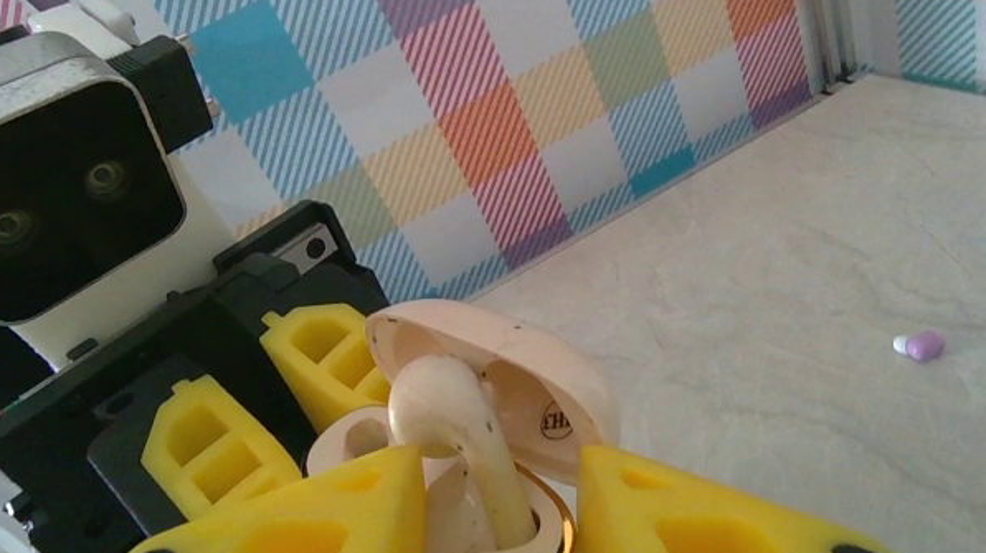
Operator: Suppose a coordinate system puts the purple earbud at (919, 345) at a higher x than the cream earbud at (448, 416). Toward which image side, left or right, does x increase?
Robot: right
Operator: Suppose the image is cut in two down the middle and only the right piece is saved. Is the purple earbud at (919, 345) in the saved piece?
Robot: yes
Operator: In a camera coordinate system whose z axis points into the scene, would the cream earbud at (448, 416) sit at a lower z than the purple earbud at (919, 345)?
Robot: yes
